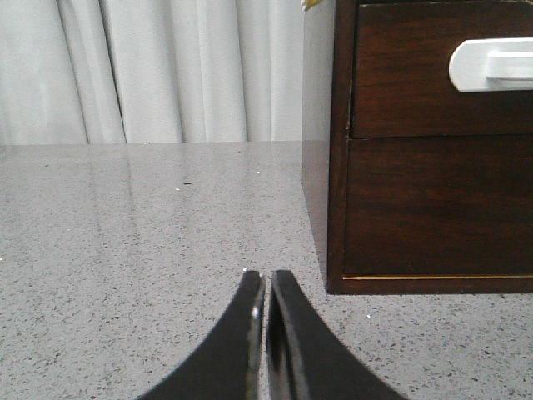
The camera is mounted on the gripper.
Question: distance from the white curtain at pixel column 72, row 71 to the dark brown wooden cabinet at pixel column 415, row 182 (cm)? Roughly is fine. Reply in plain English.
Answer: The white curtain at pixel column 72, row 71 and the dark brown wooden cabinet at pixel column 415, row 182 are 72 centimetres apart.

